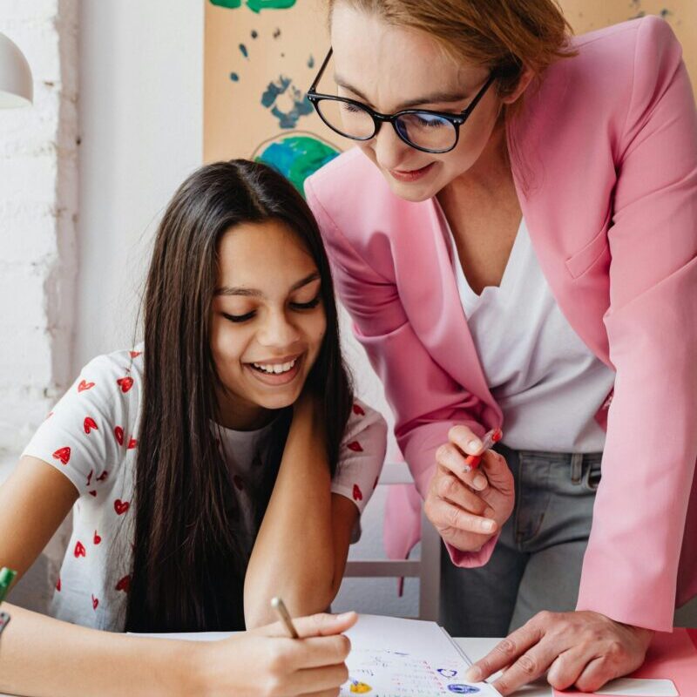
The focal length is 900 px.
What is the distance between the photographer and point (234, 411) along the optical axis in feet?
4.20

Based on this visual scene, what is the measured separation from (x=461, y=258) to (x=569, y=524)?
0.41 meters

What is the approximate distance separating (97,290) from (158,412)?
689mm

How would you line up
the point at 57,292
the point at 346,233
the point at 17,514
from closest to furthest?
the point at 17,514, the point at 346,233, the point at 57,292

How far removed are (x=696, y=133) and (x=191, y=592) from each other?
32.8 inches

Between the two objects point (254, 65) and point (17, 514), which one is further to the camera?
point (254, 65)

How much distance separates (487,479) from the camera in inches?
42.5

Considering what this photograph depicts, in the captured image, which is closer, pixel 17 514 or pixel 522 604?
pixel 17 514

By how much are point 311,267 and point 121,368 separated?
301mm

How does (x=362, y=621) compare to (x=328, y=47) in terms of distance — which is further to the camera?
(x=328, y=47)

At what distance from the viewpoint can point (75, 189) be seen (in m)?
1.77

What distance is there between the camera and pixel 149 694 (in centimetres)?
82

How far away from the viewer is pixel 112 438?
1.18 meters

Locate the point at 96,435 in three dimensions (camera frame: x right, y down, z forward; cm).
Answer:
(-32, 11, 116)

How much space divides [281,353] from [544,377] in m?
0.36

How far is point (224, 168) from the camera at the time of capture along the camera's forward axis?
3.98ft

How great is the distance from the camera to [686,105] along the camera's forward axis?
1.02 metres

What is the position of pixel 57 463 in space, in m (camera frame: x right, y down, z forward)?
(-0.35, 0.14, 1.09)

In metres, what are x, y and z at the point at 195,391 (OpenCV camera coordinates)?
(-0.20, 0.06, 1.16)

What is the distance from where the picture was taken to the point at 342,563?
1.17m

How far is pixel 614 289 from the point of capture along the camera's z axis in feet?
3.35

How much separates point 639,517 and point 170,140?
121 cm

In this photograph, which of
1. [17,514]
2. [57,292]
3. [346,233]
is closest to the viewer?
[17,514]
